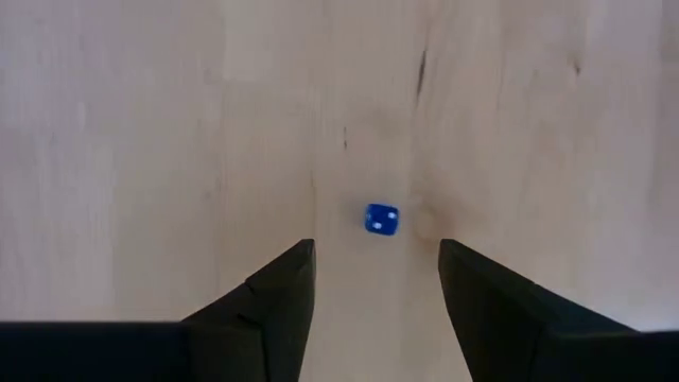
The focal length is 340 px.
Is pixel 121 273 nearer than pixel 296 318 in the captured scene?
No

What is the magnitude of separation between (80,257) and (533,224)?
0.767 feet

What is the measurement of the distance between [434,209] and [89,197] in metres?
0.167

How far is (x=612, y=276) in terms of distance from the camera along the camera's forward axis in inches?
8.25

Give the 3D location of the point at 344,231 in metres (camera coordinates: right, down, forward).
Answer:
(0.001, 0.019, 0.177)

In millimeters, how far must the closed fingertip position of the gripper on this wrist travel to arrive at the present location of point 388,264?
76

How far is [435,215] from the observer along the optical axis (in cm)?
18.6

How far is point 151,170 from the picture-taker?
158 mm

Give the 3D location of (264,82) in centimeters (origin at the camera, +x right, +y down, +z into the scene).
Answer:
(-3.8, -5.5, 16.6)

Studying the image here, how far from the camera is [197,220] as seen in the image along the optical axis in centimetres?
16.3

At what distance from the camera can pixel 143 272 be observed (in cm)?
15.9

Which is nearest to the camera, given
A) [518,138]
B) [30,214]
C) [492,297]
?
[492,297]

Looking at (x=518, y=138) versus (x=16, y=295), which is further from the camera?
(x=518, y=138)

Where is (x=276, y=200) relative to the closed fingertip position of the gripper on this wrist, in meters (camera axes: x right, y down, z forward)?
(-0.043, -0.017, 0.060)

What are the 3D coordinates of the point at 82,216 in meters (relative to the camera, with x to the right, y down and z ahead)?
(-0.117, 0.010, 0.153)

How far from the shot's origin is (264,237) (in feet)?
0.555

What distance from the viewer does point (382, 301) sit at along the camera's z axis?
0.182 metres

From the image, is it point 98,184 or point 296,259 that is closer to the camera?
point 296,259

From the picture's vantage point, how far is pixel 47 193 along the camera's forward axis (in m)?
0.150

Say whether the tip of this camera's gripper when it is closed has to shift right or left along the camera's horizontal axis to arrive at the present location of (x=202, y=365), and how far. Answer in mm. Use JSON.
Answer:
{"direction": "left", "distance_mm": 27}

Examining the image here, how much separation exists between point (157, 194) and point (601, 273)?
9.98 inches

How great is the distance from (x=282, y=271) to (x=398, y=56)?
139 millimetres

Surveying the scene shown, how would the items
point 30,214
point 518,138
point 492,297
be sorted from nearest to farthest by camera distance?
1. point 492,297
2. point 30,214
3. point 518,138

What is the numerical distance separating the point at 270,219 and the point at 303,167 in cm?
3.1

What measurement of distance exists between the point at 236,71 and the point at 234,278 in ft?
0.327

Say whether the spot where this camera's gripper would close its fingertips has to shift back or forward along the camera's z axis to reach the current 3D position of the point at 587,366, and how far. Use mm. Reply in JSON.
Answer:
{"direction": "back", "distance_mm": 60}

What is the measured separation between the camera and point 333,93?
0.567 ft
